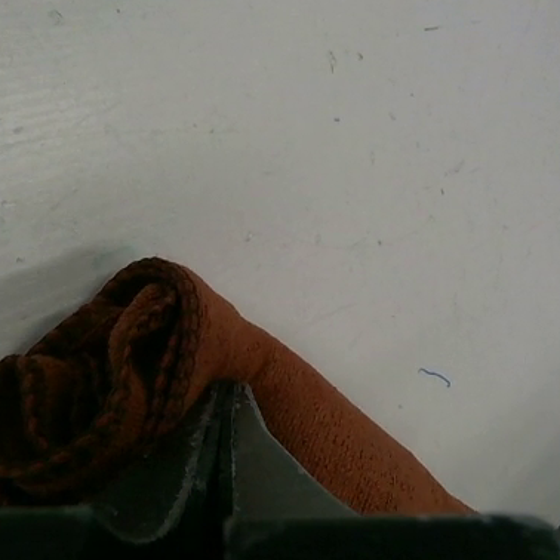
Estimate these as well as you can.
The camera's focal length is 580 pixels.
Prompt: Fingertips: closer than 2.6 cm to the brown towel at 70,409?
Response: no

